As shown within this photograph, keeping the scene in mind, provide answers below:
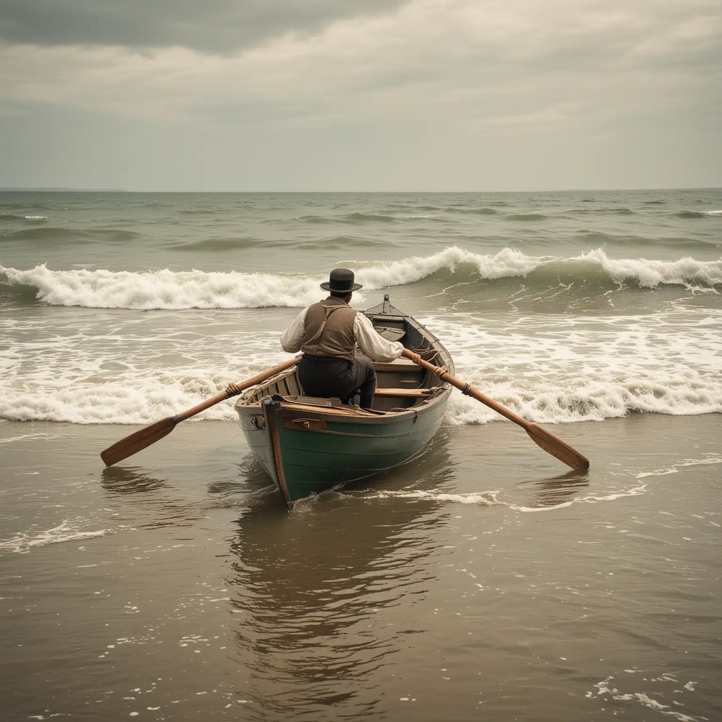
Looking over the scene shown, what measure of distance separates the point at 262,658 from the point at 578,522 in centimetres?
316

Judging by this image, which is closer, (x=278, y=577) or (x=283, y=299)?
(x=278, y=577)

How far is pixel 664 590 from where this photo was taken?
5.03 m

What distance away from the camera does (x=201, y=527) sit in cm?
615

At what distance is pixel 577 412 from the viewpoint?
9.53 meters

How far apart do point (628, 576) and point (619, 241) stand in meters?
28.0

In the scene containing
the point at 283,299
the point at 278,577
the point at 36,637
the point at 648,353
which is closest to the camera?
the point at 36,637

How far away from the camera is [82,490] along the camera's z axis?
693cm

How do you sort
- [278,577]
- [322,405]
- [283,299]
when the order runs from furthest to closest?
[283,299], [322,405], [278,577]

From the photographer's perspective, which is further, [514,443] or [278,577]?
[514,443]

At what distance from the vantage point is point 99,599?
16.2 feet

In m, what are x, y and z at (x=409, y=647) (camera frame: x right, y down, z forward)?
(0.29, 1.72, 4.34)

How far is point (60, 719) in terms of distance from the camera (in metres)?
3.73

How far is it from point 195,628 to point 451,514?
8.63ft

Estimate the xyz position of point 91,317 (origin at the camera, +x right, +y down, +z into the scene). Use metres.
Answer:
(-6.21, -1.01, 16.69)

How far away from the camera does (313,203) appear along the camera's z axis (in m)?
75.1

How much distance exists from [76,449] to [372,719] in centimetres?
557

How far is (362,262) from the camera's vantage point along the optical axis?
24484 millimetres

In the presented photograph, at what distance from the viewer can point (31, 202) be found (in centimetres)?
7938

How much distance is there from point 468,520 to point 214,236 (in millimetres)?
28949

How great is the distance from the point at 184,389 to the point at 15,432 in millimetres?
2300

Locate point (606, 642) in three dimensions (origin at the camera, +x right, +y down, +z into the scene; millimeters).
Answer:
(1486, 1708, 4387)

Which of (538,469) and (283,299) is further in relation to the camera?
(283,299)
